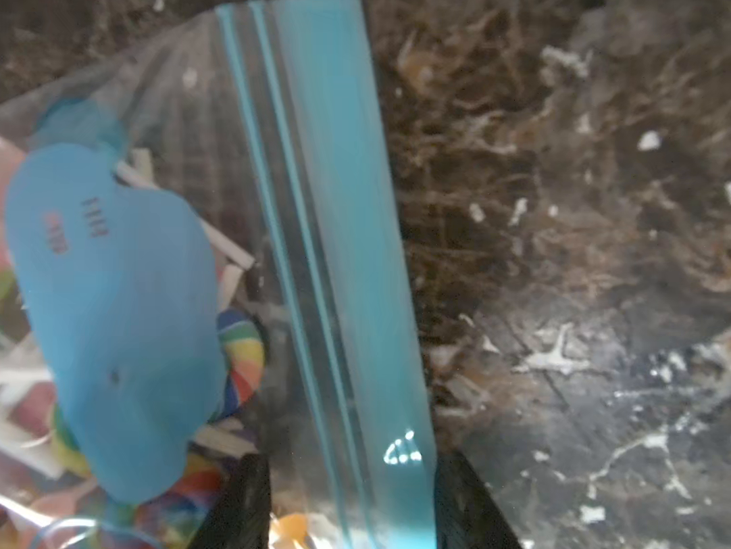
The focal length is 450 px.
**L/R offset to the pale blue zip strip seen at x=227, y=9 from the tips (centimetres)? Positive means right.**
-2.1

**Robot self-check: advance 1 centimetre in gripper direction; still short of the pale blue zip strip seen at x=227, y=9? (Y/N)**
Y

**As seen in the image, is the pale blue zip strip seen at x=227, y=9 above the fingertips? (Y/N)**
Y

